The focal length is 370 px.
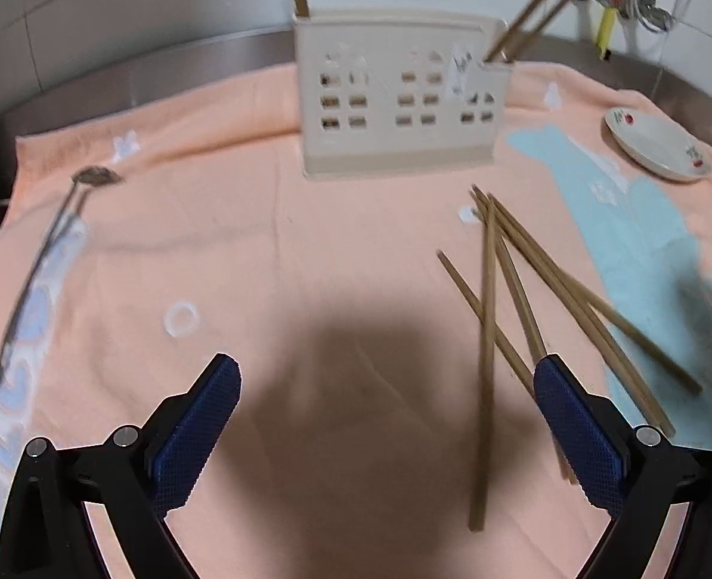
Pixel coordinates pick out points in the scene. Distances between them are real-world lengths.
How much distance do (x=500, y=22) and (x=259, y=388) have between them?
364 mm

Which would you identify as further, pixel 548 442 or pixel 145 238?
pixel 145 238

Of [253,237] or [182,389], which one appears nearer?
[182,389]

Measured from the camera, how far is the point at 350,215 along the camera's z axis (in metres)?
0.283

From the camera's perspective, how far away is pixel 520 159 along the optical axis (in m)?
0.350

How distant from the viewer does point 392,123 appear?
28.2 centimetres

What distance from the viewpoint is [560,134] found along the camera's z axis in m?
0.396

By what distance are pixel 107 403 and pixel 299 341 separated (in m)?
0.130

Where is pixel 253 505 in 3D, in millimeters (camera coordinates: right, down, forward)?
(-52, 107, 153)

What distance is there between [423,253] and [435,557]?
19.6 centimetres

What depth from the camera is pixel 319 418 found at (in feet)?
0.605

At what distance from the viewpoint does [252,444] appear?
6.84 inches

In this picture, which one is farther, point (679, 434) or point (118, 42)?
point (118, 42)

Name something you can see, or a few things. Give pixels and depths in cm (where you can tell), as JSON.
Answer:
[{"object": "peach towel", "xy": [265, 239], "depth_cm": 26.5}, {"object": "white saucer", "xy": [655, 147], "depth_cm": 38.3}, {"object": "metal ladle", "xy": [50, 239]}, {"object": "cream utensil holder", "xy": [402, 108], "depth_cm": 27.2}]

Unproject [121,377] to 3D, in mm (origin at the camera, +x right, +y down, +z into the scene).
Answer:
(-147, 58, 191)

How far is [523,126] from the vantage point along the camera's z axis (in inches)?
15.76

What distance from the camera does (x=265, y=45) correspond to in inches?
12.15

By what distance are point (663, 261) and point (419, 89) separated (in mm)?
271
